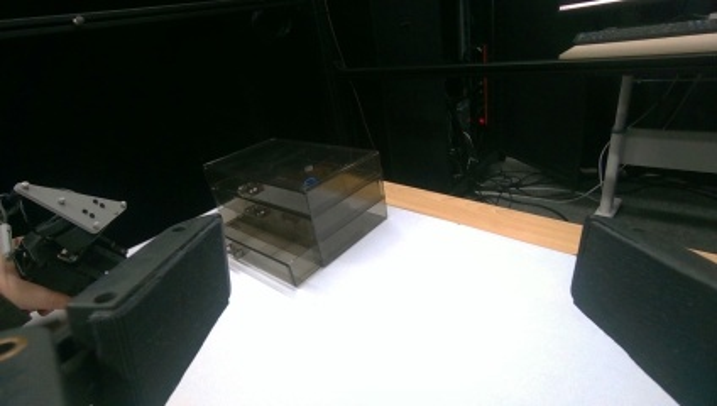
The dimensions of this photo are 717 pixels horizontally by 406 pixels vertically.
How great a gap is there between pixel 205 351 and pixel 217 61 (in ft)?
2.977

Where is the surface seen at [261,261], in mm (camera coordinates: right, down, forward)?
(-113, 68, 434)

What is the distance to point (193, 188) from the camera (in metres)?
1.047

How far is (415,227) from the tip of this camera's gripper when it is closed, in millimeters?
385

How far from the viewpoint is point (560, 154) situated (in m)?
1.774

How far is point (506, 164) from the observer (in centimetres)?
223.7

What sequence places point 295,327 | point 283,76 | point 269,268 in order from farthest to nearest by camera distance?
1. point 283,76
2. point 269,268
3. point 295,327

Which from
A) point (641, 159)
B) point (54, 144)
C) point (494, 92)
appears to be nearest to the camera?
point (54, 144)

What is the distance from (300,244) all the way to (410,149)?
1265mm

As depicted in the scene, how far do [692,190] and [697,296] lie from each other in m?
2.255

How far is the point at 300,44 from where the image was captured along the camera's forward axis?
3.951 ft

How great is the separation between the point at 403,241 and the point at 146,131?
31.19 inches

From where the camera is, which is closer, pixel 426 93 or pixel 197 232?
pixel 197 232

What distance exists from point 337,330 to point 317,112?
3.535 feet

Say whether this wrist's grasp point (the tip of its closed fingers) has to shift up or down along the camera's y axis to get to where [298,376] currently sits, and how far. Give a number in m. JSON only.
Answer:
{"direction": "down", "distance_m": 0.135}

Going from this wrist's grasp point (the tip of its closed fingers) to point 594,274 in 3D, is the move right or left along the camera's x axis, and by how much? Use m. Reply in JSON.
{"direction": "right", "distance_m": 0.047}

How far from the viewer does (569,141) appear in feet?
5.595

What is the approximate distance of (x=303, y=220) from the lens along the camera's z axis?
0.423 meters

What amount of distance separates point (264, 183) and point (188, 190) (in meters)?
0.705

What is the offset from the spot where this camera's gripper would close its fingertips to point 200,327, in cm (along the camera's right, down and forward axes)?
(-4.3, 1.9, -3.2)

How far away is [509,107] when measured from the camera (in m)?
2.003

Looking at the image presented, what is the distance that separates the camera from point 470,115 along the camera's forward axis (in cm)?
202.3

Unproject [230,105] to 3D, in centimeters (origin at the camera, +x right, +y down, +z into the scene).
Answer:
(-37.1, -28.9, 107.7)

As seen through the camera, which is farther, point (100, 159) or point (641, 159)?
point (641, 159)

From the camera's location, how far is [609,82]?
1.714 m

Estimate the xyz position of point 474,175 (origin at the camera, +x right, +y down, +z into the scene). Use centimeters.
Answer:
(65.6, -16.2, 205.0)

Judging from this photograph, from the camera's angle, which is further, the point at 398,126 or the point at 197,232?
the point at 398,126
